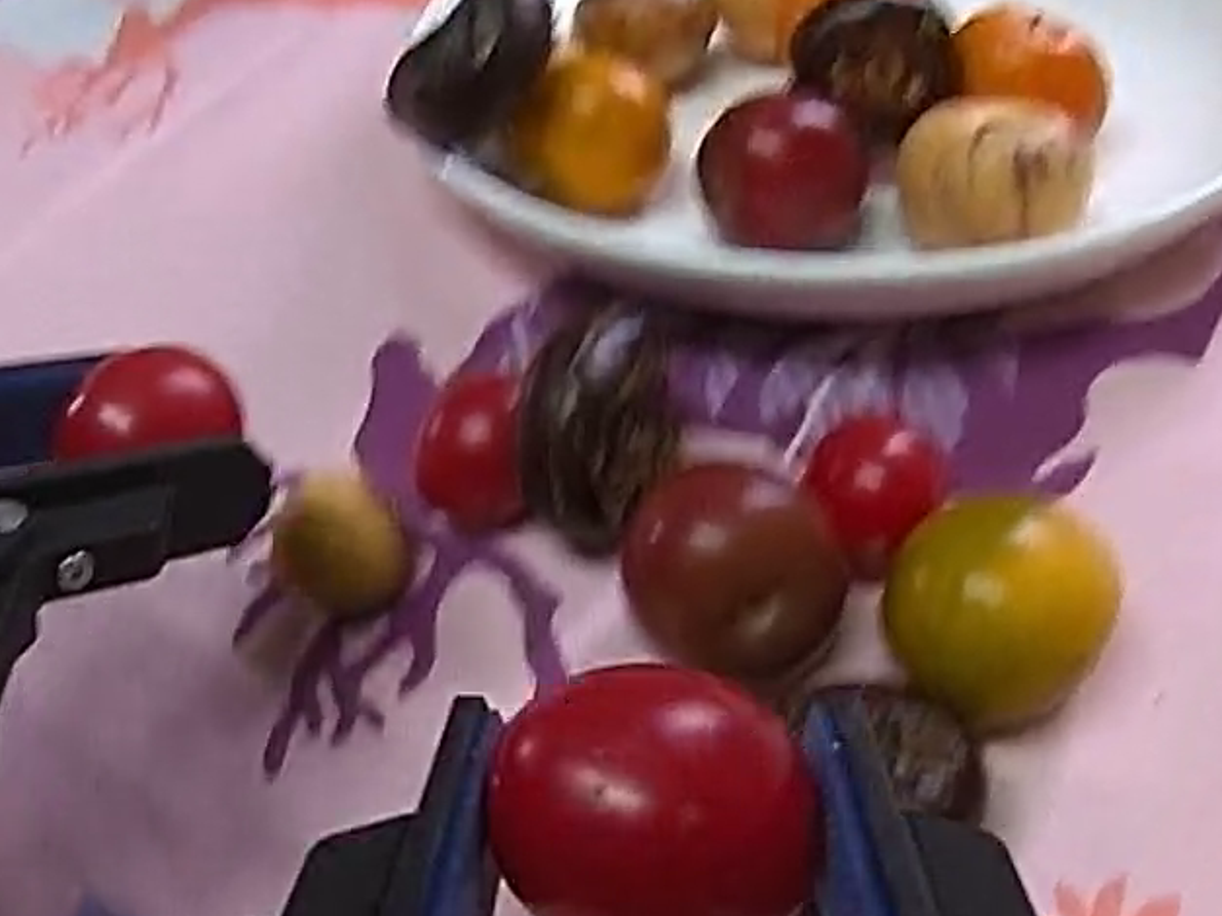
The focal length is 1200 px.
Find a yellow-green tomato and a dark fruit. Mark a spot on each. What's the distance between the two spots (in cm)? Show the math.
Yellow-green tomato: pixel (1008, 585), depth ≈ 18.4 cm
Dark fruit: pixel (737, 585), depth ≈ 19.5 cm
Gap in the image plane ≈ 4.3 cm
Depth gap = 19.5 - 18.4 = 1.1 cm
Straight-line distance = √(gap in the image plane² + depth gap²) = √(4.3² + 1.1²) = 4.4 cm
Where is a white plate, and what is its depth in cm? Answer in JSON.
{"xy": [1203, 49], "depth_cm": 31.4}
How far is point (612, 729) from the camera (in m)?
0.10
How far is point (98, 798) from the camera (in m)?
0.21
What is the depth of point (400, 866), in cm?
8.8
